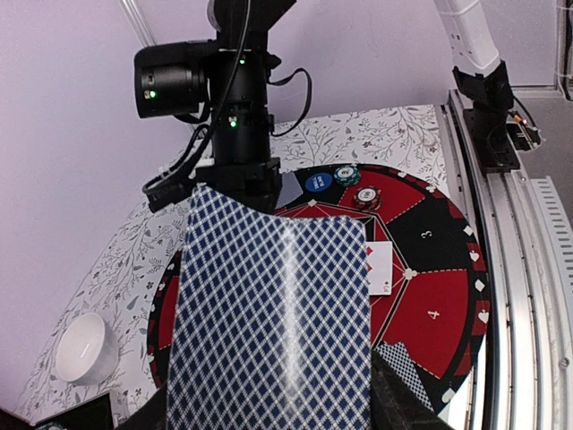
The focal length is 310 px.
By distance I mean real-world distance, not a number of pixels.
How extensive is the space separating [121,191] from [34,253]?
273 mm

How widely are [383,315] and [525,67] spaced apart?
0.662 m

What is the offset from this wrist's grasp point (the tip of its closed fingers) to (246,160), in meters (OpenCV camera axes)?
(-0.033, -0.096, 0.172)

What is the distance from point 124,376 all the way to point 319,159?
508 millimetres

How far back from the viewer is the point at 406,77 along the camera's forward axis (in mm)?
629

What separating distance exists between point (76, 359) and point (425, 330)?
19.41 inches

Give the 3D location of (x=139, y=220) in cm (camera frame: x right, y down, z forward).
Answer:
(-33.9, 2.3, 66.1)

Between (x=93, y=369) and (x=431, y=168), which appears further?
(x=431, y=168)

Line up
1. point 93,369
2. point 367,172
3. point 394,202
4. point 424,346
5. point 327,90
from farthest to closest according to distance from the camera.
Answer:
point 327,90 → point 367,172 → point 394,202 → point 93,369 → point 424,346

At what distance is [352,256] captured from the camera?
97mm

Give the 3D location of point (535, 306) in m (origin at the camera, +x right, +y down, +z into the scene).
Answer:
(0.274, 0.104, 0.242)

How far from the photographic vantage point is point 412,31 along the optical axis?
549mm

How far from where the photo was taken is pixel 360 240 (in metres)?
0.101

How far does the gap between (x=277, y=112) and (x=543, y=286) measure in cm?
72.4

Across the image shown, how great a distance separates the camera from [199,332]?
0.236 feet

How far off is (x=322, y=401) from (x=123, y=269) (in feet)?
1.930

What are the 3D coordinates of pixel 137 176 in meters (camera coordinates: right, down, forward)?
(-0.385, -0.091, 0.735)

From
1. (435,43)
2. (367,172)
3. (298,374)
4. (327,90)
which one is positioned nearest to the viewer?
(298,374)

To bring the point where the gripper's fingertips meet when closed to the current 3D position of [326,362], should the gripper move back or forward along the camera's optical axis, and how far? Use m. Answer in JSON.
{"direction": "back", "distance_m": 0.018}

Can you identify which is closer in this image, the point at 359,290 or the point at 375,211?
the point at 359,290

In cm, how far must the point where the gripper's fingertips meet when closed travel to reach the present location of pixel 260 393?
2.7

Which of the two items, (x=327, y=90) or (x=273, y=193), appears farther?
(x=327, y=90)

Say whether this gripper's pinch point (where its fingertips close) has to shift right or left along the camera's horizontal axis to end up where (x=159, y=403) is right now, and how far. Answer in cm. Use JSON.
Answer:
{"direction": "left", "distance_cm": 3.1}

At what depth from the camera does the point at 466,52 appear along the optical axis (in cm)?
32.6

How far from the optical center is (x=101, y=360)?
328mm

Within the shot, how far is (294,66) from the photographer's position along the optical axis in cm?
69.7

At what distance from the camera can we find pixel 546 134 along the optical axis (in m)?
0.399
